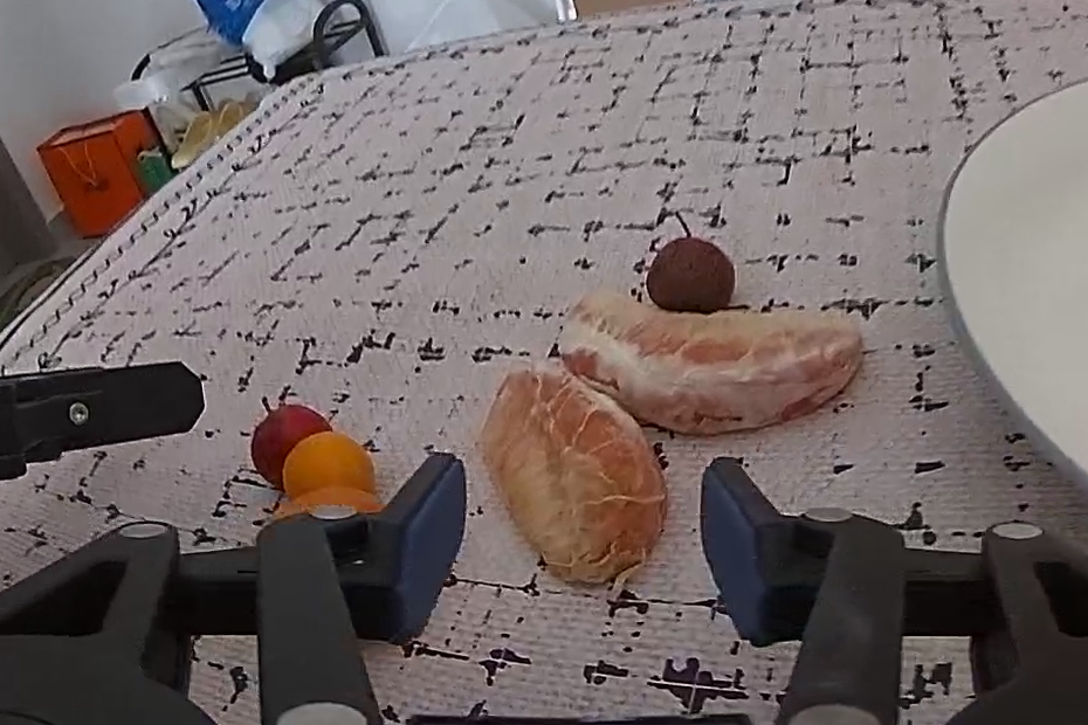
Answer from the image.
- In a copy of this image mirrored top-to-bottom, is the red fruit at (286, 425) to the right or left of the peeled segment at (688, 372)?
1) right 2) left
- 2
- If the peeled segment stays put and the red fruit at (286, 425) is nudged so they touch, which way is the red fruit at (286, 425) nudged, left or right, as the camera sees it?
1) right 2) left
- 1
